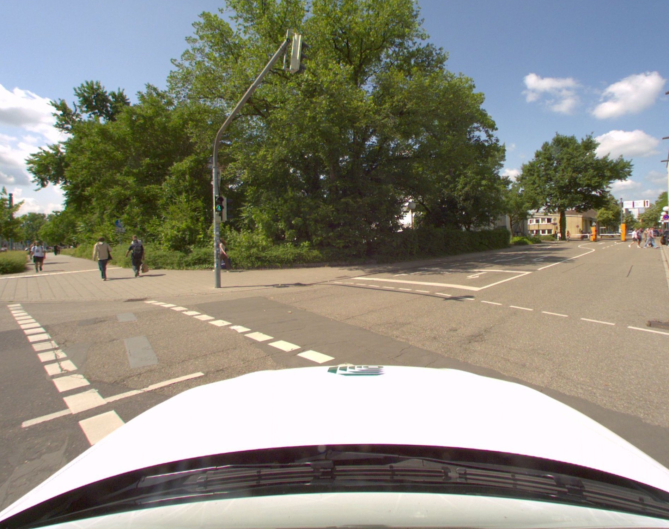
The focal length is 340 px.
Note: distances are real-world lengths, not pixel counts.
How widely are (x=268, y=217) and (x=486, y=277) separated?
38.3 ft

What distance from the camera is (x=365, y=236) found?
19719mm

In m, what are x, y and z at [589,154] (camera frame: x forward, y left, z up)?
(49.77, -39.44, 16.75)

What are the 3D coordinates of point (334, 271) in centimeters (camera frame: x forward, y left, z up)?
(1625, -3, -30)

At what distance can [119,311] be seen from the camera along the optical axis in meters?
8.17

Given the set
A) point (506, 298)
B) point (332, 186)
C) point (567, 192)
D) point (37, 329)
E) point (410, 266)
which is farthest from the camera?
point (567, 192)

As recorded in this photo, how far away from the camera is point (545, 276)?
38.9 feet

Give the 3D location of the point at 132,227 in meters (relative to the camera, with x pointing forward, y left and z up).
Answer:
(25.09, 14.36, 2.68)

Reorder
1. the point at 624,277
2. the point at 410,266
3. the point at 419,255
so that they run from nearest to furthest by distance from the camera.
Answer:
1. the point at 624,277
2. the point at 410,266
3. the point at 419,255

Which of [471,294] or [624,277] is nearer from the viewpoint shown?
[471,294]

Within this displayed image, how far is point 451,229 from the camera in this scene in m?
27.4

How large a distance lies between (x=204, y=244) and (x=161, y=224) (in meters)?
4.14

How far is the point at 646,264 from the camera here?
592 inches

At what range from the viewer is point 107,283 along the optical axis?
13.6 m

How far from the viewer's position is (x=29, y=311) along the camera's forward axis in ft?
28.9

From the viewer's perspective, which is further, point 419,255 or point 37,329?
point 419,255

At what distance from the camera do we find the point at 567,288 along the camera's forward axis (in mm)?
9401

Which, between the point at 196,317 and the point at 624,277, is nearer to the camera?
the point at 196,317

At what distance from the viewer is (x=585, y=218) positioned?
243 feet

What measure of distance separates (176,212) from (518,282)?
16686 millimetres

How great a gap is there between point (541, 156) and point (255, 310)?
62639 millimetres

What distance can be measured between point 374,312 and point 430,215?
2478cm

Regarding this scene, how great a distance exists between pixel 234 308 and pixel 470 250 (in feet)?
82.6
